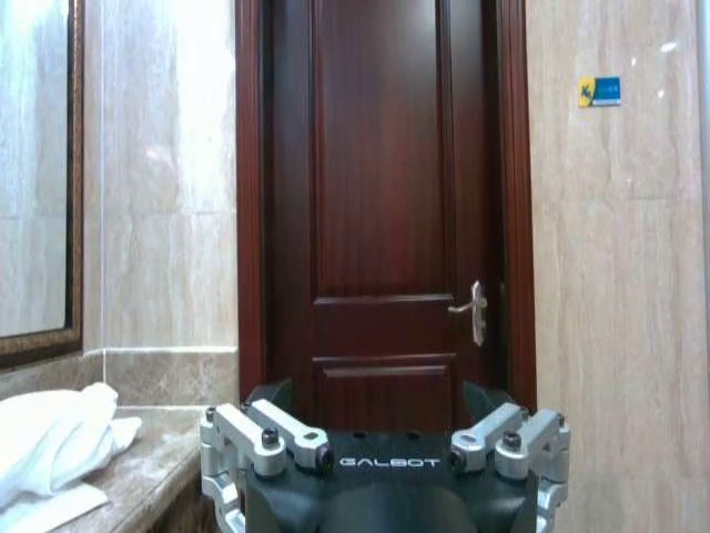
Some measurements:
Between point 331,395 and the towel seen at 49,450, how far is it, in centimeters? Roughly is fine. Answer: Approx. 68 centimeters
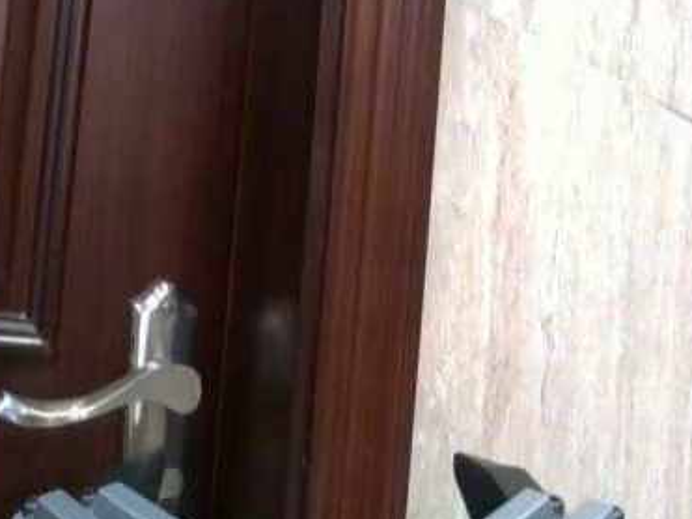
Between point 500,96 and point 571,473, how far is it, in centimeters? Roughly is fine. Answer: Approx. 23 centimeters
